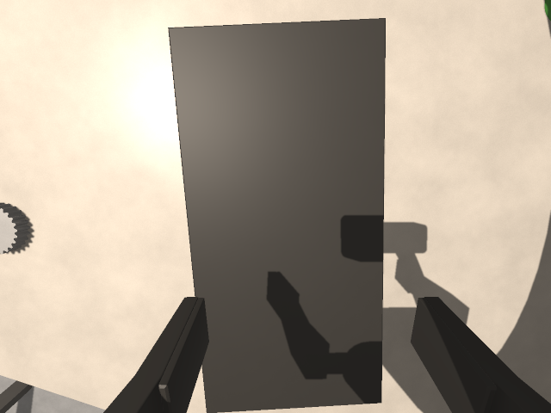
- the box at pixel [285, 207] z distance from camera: 162 millimeters
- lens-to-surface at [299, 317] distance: 172 millimeters
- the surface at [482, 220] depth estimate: 261 millimeters
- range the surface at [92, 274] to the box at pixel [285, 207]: 220 millimeters
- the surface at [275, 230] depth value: 164 millimeters
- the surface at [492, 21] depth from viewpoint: 235 millimeters
